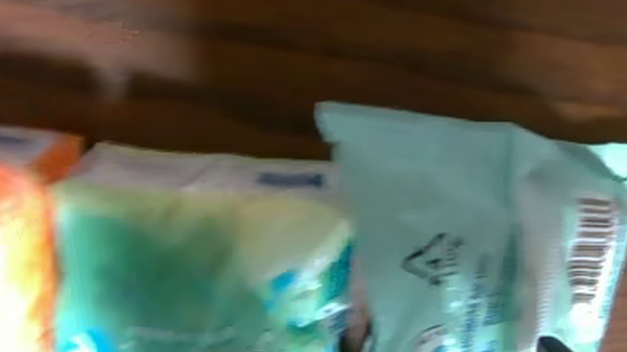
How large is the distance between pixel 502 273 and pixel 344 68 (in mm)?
54

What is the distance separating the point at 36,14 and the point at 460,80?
0.085 m

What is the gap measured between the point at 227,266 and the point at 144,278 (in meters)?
0.013

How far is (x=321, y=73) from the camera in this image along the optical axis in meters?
0.118

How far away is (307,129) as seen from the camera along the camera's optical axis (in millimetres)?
121

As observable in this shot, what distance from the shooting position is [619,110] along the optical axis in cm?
12.3

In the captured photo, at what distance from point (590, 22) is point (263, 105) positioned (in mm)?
75

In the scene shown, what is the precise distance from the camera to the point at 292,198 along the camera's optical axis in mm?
93

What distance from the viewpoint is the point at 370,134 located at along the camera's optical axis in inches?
3.67

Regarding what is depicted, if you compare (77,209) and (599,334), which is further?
(599,334)

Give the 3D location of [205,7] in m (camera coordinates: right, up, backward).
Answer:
(-0.021, 0.033, -0.113)

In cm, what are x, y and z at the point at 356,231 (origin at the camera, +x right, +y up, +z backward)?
(0.7, -0.9, -8.9)

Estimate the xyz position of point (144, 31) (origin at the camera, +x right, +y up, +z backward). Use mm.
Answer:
(-32, 28, -114)

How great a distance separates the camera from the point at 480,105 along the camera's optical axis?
12.1 centimetres

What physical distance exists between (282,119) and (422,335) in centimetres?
5.5

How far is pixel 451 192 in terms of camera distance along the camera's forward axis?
93 mm

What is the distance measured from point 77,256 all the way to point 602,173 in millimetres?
102

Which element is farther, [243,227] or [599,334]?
[599,334]

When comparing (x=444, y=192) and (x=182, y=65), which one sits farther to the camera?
(x=182, y=65)

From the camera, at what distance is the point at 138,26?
11.4 centimetres

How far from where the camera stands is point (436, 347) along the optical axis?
0.301 feet
